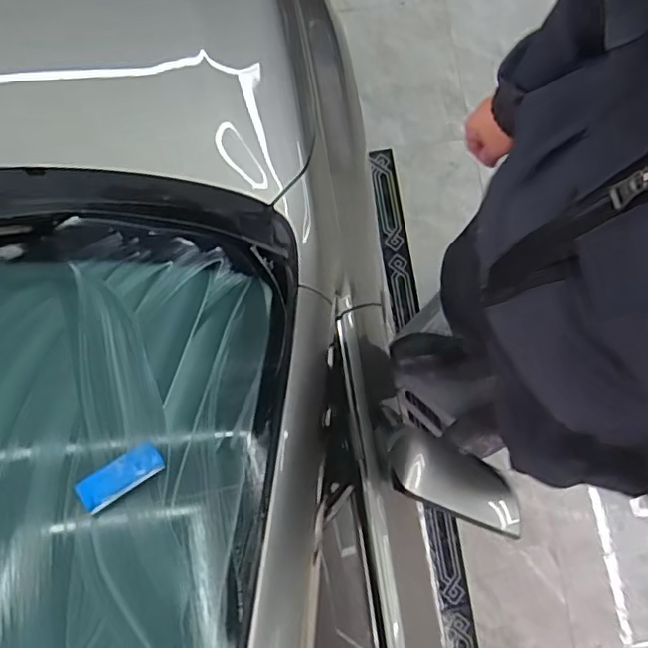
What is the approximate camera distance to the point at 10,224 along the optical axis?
3.494ft

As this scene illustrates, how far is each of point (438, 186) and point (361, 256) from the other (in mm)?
417

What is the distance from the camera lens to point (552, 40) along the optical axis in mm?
560

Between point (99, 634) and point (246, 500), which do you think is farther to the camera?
point (246, 500)

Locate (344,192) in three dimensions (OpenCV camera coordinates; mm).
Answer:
(67, -431, 1959)

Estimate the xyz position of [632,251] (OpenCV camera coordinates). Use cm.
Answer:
(13.2, -3.1, 25.6)

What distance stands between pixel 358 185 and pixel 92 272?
1.16m

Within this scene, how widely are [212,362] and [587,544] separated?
152.8 cm

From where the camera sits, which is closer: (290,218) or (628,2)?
(628,2)

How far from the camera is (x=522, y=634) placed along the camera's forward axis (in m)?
1.83

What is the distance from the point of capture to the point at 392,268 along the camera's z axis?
2075mm

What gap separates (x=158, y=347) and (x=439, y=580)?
140.1 cm

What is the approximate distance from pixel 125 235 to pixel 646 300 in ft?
3.15

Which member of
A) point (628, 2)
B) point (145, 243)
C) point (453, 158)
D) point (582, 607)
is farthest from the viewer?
point (453, 158)

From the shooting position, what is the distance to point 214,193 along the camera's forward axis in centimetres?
109.7

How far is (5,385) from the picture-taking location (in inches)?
34.57

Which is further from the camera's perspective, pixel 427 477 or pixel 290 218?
pixel 290 218

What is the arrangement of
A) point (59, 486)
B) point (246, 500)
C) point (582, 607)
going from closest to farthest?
point (246, 500), point (59, 486), point (582, 607)

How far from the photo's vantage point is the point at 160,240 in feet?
3.43

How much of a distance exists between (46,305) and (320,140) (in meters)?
1.12

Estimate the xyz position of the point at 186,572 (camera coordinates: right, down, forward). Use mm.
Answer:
(-155, 281, 674)

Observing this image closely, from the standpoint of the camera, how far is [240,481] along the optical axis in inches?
29.63

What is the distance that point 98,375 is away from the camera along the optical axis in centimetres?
89.6
